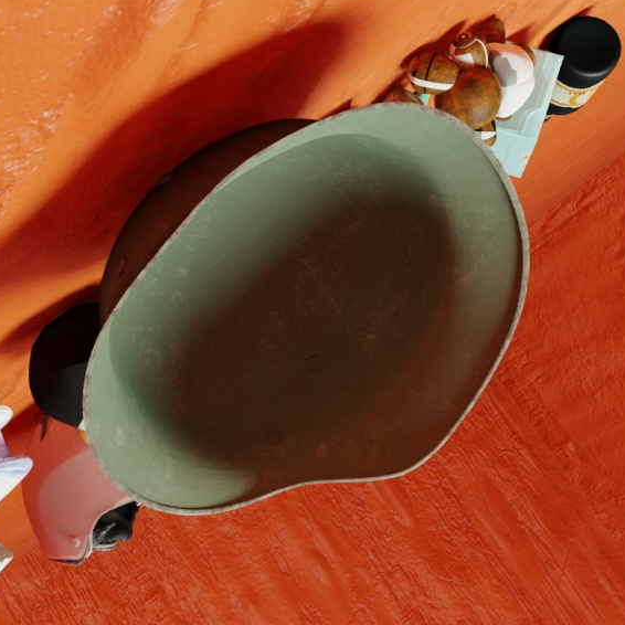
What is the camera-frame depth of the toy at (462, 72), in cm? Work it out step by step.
Edges: (499, 19), (425, 105)
Real size across the line of sight ≈ 8.1 cm
Size in the image = √((499 − 425)² + (105 − 19)²) = 113 px
Focal length ≈ 1010 px
Distance = focal length × real size / size in the image = 1010 × 8.1 / 113 = 72.4 cm
